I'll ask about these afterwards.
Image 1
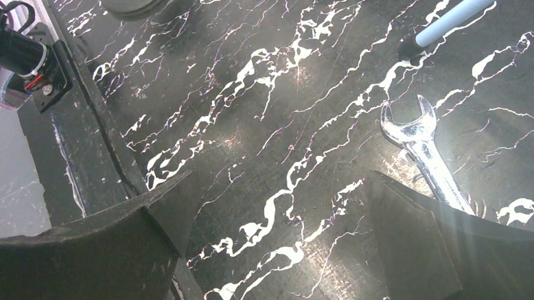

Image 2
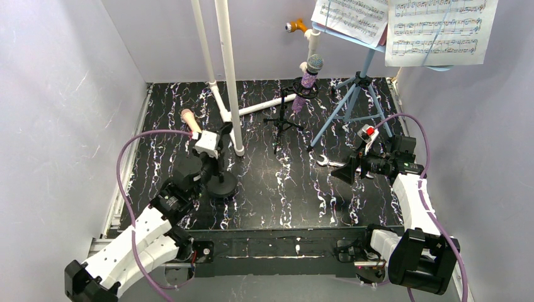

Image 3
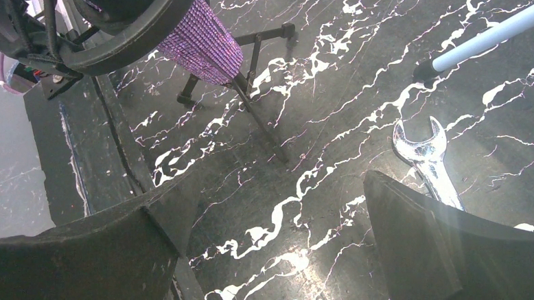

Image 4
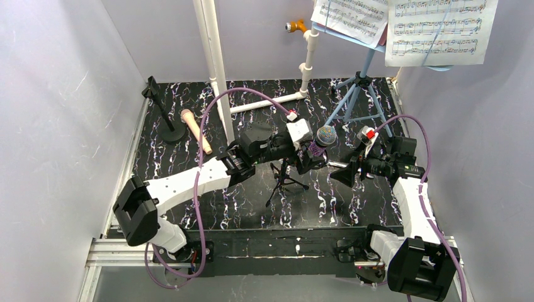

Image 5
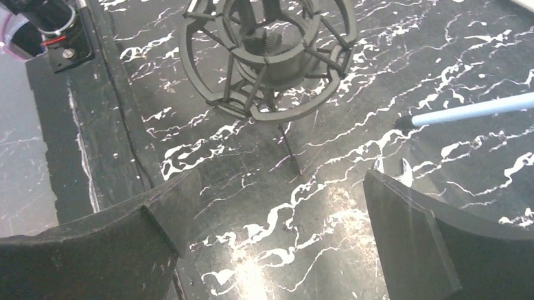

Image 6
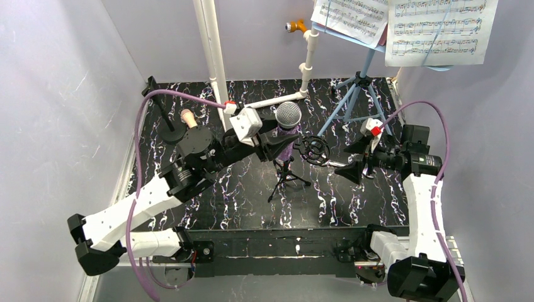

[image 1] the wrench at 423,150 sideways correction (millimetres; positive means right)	122
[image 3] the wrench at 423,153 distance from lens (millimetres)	273
